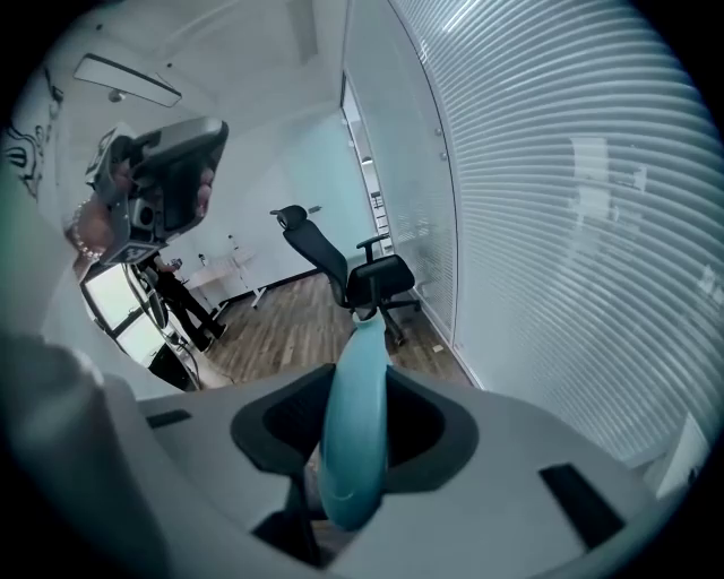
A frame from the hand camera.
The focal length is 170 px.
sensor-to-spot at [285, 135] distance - 182 centimetres
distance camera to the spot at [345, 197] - 234 centimetres
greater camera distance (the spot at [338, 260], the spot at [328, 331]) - the spot at [328, 331]
